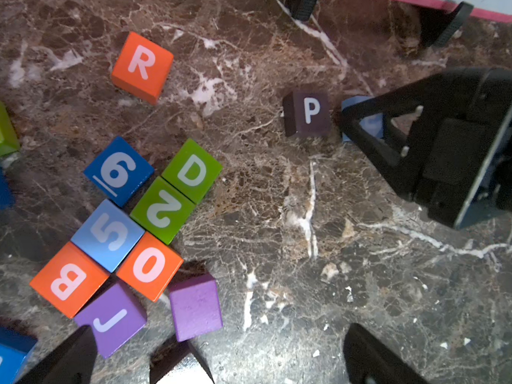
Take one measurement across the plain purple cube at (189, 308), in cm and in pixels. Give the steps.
True size ≈ 3.1 cm
Edge pixels: (172, 312), (220, 302)
Size in the image = √((220 − 172)² + (312 − 302)²) = 49 px
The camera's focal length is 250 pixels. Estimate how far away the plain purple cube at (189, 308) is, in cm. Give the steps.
Distance = focal length × true size / size in the image = 250 × 3.1 / 49 = 15.8 cm
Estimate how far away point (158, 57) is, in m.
0.162
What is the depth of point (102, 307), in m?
0.147
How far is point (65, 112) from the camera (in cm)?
16.1
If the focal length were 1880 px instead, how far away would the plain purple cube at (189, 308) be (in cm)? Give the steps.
Distance = focal length × true size / size in the image = 1880 × 3.1 / 49 = 118.9 cm
